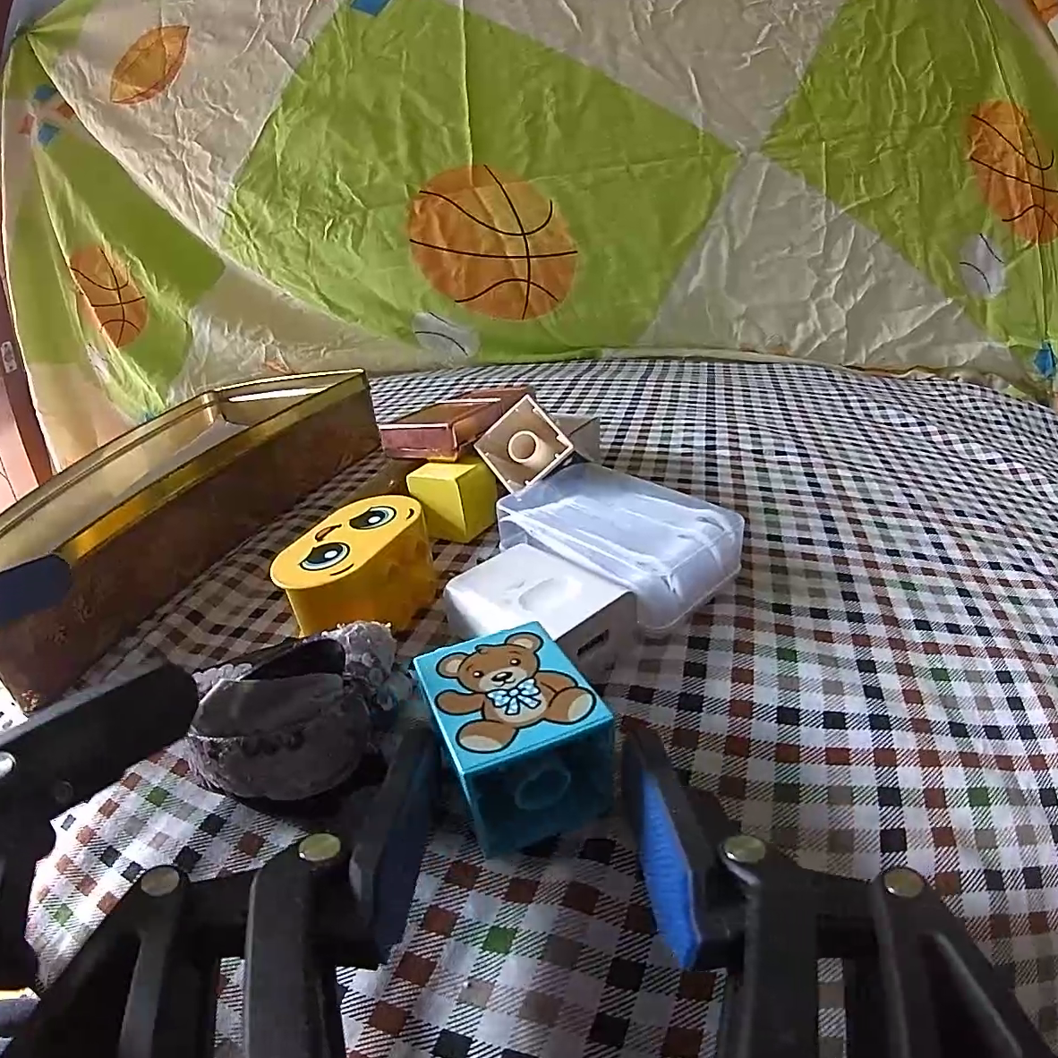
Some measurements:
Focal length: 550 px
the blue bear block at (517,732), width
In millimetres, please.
32mm.
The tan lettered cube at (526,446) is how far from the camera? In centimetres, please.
21.4cm.
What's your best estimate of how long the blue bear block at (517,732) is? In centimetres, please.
4.7cm.
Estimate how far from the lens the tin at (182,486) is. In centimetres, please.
21.5cm.
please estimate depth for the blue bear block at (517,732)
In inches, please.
4.0in.
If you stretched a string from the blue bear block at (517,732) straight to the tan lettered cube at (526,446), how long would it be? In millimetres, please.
142mm.
